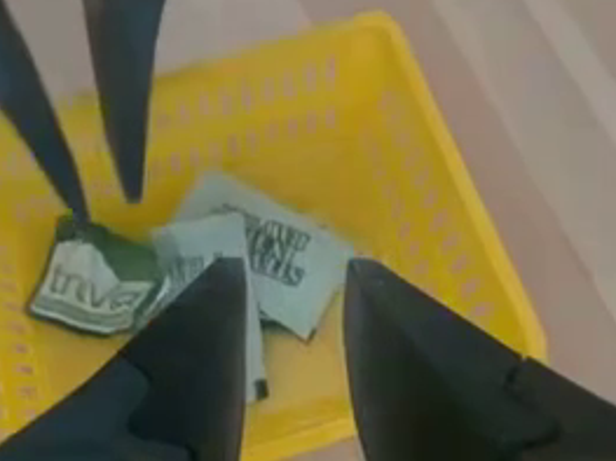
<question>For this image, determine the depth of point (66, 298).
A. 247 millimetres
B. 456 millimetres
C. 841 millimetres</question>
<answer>A.</answer>
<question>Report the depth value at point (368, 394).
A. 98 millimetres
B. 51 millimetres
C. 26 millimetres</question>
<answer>A.</answer>
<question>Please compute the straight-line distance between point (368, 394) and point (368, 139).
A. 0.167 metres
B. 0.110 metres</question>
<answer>A.</answer>
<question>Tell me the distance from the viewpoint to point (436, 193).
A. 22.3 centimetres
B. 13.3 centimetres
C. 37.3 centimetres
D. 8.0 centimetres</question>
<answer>A.</answer>
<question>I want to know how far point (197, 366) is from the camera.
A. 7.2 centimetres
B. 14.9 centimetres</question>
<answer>A.</answer>
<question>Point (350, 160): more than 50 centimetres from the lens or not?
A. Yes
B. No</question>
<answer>B.</answer>
